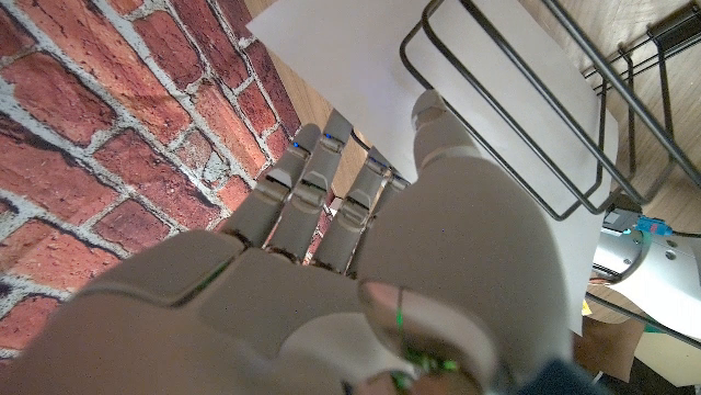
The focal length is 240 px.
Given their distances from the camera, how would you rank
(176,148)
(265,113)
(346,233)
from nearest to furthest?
1. (346,233)
2. (176,148)
3. (265,113)

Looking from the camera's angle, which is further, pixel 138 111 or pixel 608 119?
pixel 138 111

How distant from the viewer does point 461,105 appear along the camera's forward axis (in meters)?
0.158

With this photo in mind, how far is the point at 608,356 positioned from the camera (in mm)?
673

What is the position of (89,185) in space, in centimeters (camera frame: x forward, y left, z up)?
(31.2, 33.7, 2.4)

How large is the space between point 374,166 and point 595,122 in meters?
0.236

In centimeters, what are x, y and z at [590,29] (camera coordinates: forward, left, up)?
(24.0, -23.1, 16.0)

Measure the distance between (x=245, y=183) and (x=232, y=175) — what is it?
0.033 metres

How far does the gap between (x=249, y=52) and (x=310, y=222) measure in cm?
46.5

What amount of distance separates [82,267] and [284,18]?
0.411 metres

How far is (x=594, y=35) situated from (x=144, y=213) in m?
0.593

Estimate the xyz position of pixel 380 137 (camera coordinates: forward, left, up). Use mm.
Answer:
(137, -15, 35)

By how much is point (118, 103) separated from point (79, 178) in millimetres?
100

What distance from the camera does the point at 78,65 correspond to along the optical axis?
28.9 cm

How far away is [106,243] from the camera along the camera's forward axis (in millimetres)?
341

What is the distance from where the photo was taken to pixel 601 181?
0.198m

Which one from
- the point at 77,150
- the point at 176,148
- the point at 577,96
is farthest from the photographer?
the point at 176,148

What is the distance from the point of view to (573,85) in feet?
0.757

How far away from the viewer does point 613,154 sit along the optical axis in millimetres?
223

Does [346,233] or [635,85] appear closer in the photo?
[346,233]

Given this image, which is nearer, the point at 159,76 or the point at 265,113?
the point at 159,76

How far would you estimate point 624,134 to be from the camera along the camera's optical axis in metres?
0.280

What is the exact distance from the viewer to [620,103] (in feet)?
0.864
